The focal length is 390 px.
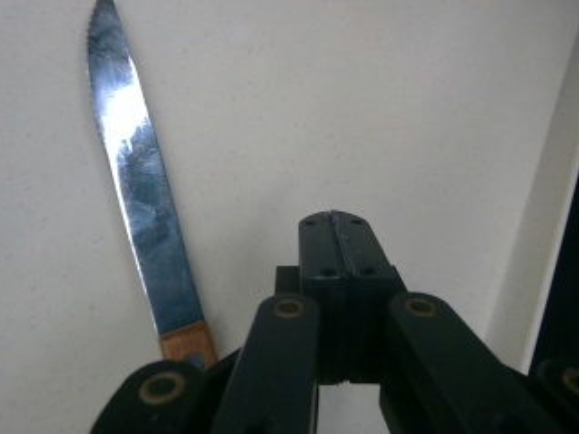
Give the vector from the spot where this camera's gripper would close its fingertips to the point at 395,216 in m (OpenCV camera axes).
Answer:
(0.028, -0.008, 0.036)

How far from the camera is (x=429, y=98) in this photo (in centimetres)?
16.6

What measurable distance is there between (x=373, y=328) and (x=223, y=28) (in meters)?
0.123

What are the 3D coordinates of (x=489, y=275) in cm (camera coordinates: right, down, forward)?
(7.9, 2.3, 15.3)

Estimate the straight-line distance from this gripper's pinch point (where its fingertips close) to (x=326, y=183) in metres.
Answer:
0.037

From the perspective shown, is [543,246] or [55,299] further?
[543,246]

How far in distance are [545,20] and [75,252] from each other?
243 mm

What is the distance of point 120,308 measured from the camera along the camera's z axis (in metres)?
0.115

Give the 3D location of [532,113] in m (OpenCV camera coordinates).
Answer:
(0.116, -0.049, 0.183)

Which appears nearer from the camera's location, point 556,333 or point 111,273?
point 111,273

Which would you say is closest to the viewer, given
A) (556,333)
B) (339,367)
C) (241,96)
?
(339,367)

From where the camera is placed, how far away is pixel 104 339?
11.2 cm

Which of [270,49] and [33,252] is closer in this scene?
[33,252]

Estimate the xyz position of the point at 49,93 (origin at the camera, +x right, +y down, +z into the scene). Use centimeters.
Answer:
(-7.5, -3.9, 12.4)

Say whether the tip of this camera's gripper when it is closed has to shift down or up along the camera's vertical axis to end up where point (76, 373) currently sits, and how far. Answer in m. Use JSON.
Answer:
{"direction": "down", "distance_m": 0.035}

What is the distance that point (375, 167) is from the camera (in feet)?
0.498

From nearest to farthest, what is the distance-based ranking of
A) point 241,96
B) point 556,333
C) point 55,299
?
point 55,299 → point 241,96 → point 556,333

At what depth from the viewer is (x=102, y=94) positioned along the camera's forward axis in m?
0.127

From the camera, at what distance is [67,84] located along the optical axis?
0.415 feet

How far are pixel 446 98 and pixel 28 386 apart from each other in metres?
0.180

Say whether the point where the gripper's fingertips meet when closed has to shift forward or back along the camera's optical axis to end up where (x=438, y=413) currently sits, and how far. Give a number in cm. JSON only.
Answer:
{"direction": "back", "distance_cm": 6.4}

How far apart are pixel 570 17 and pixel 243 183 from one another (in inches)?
8.20

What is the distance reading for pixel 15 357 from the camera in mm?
106

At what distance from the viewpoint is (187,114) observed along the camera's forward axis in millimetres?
134

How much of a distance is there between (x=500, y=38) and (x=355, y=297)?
178 mm

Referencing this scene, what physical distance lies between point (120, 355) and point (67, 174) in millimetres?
56

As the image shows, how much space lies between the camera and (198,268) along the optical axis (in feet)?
0.408
